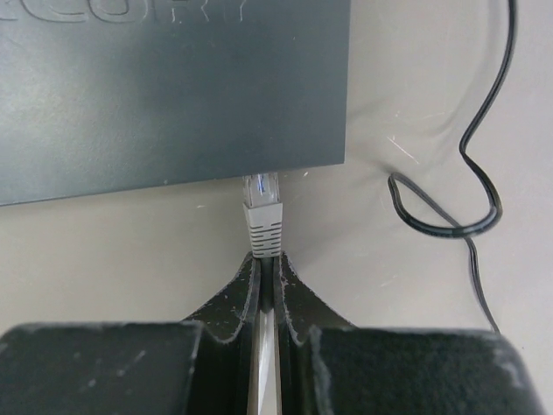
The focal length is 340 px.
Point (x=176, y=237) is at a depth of 0.14 m.
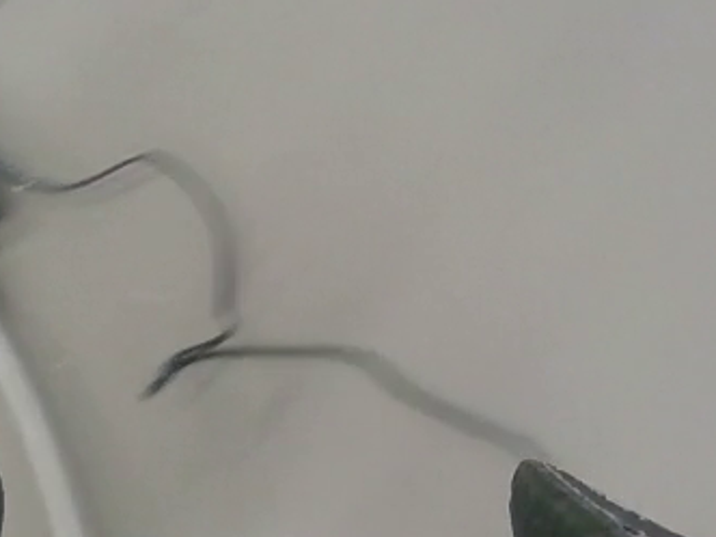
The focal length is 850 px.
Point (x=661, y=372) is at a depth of 0.40 m.
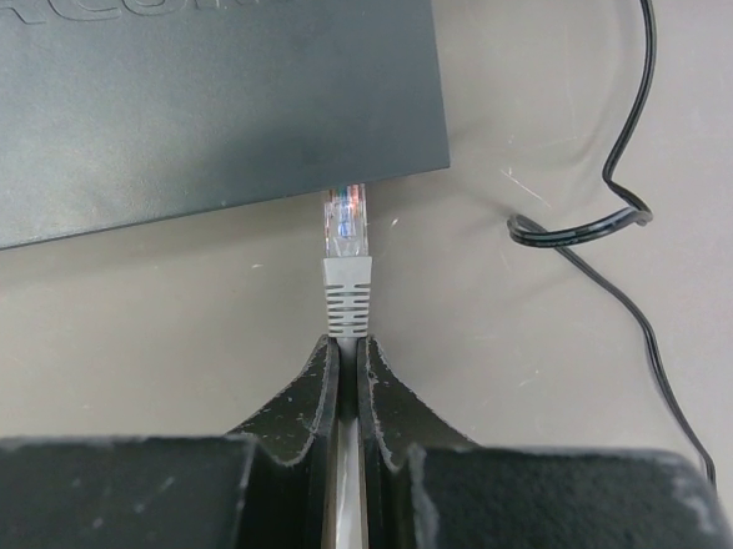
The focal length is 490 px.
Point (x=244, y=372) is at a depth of 0.15 m.
